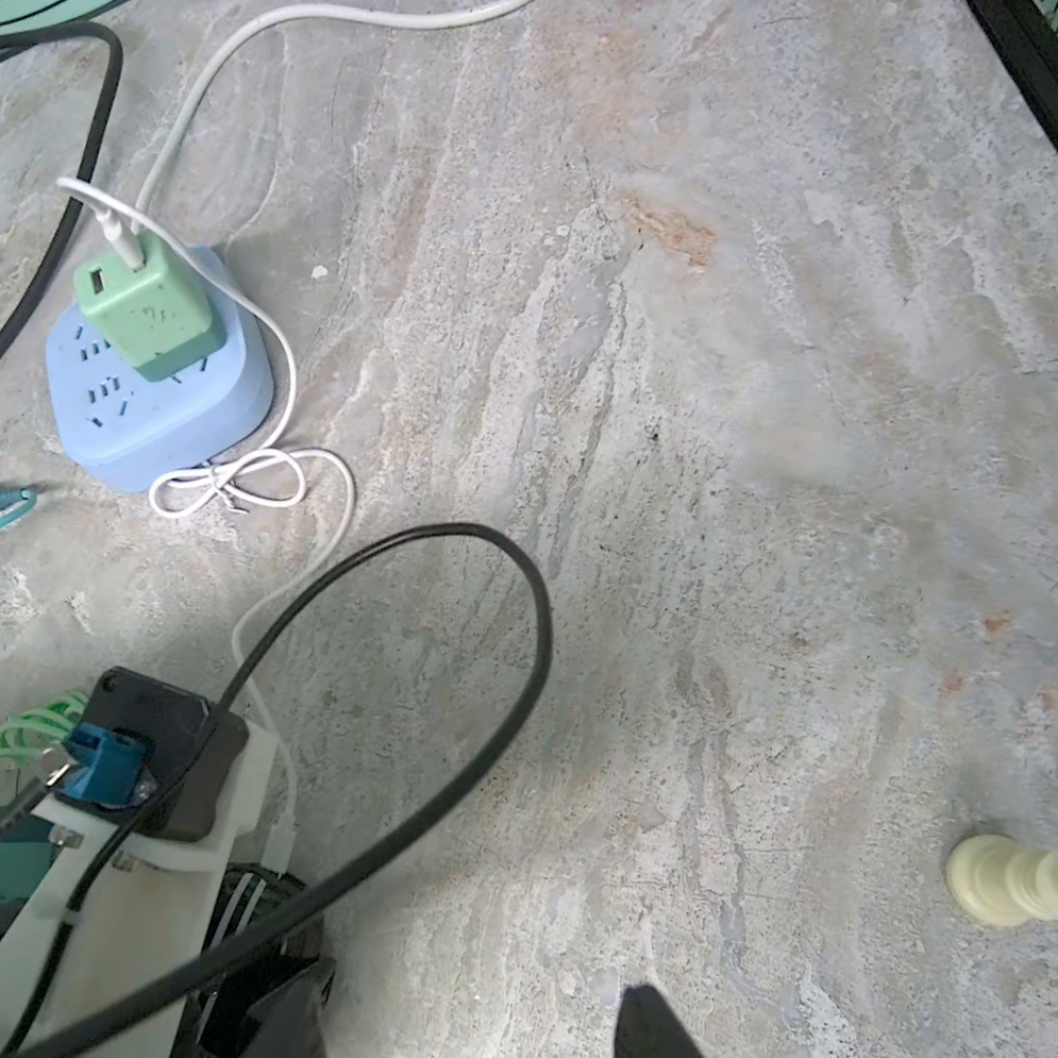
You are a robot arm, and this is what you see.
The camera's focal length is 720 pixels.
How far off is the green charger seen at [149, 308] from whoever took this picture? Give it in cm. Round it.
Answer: ~30 centimetres
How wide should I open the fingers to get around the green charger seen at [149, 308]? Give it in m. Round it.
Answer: ~0.05 metres
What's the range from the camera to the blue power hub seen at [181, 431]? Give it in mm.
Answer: ~329 millimetres
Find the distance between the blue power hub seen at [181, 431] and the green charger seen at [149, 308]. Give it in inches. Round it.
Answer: ~2 inches
